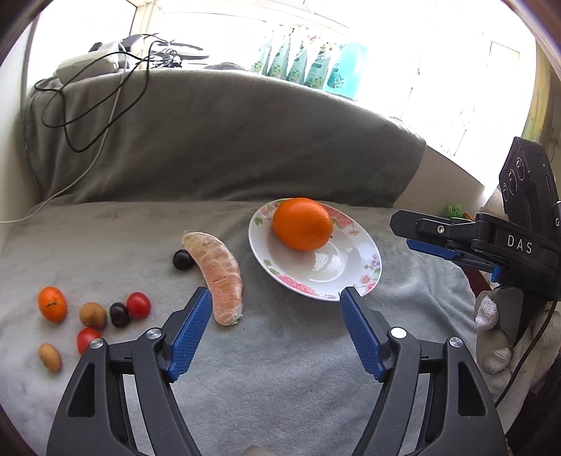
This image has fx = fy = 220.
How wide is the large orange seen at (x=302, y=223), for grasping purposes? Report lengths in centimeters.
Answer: Around 7.6 centimetres across.
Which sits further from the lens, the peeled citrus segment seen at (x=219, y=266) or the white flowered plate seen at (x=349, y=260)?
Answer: The white flowered plate is more distant.
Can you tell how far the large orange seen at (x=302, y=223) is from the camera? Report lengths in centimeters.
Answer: About 25.9 centimetres from the camera.
